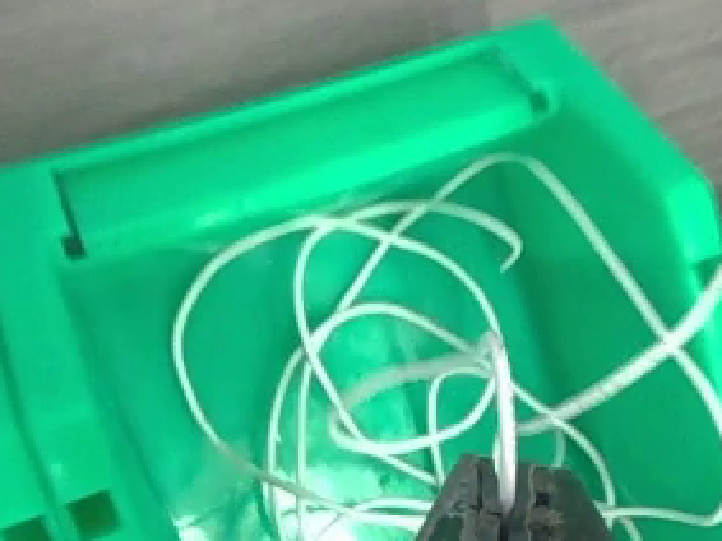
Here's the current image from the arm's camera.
The camera sees the surface at (692, 478) at a depth of 21.2 cm.
The surface at (335, 391) and the surface at (633, 121) sit about 9.2 cm from each other.
The depth of the surface at (562, 297) is 24.6 cm.
The camera sees the surface at (335, 391) at a depth of 25.2 cm.
The image puts the surface at (697, 470) at a depth of 20.9 cm.
